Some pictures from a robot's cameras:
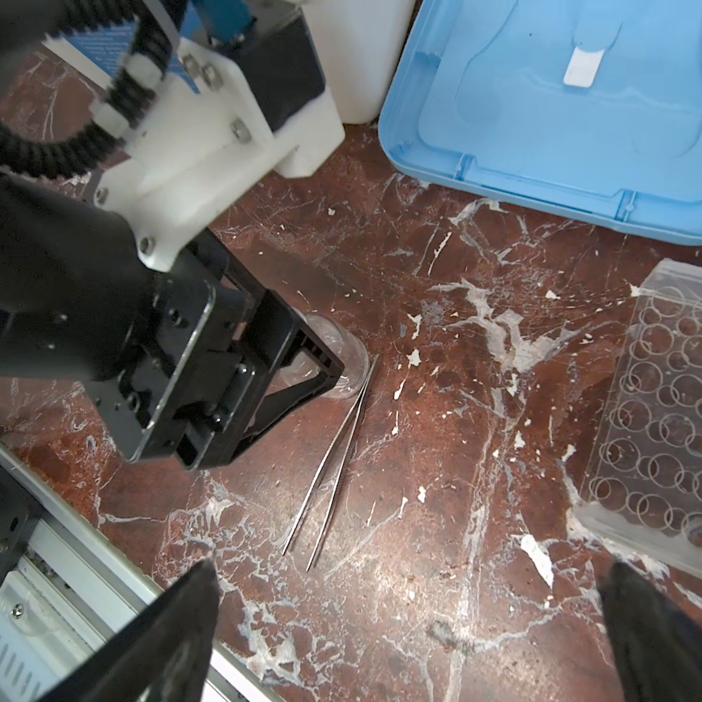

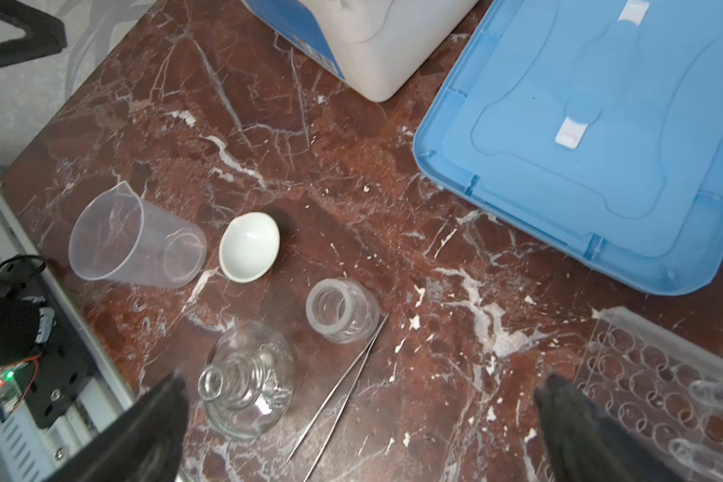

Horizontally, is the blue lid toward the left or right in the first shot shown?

right

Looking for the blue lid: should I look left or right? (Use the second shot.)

right

